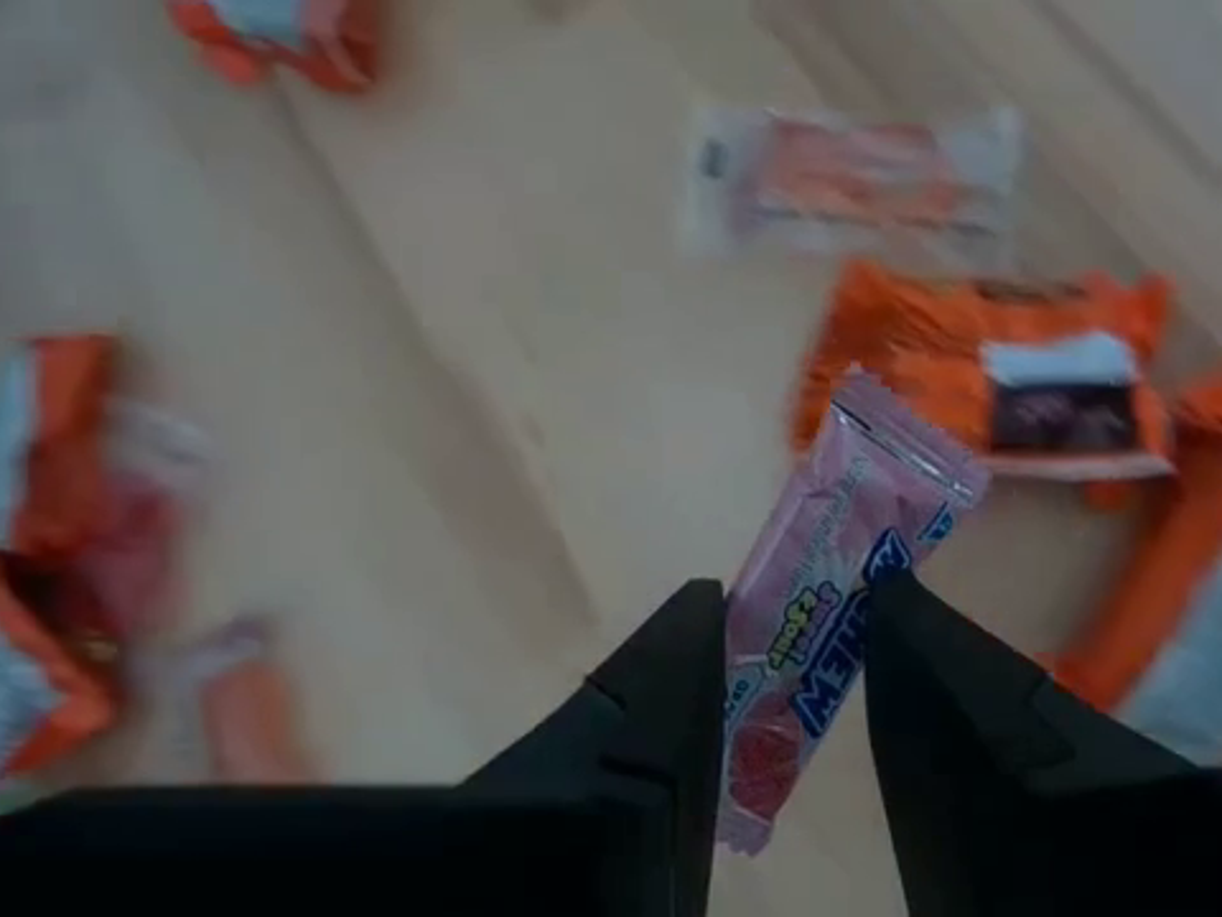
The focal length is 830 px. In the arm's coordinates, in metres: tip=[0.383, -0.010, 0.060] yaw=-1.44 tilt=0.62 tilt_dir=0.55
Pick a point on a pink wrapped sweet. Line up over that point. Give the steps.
Pink wrapped sweet: pixel (828, 599)
Spot straight below the gripper: (773, 604)
Offset right in the picture ≈ 0.007 m
Offset up in the picture ≈ 0.001 m
Picture right, in the arm's axes = (cos(yaw), sin(yaw)) = (cos(-1.44), sin(-1.44)) = (0.130, -0.991)
Picture up, in the arm's axes = (-sin(yaw), cos(yaw)) = (0.991, 0.130)
Move = offset right × picture right + offset up × picture up = 0.007 × (0.130, -0.991) + 0.001 × (0.991, 0.130) = (0.002, -0.007) m
Goal = tip + move = (0.383, -0.010) + (0.002, -0.007) = (0.385, -0.017) m
Length of the move = √(0.002² + (-0.007)²) = 0.007 m
Lined up before the move (within 0.02 m)? 0.007 < 0.02, so yes
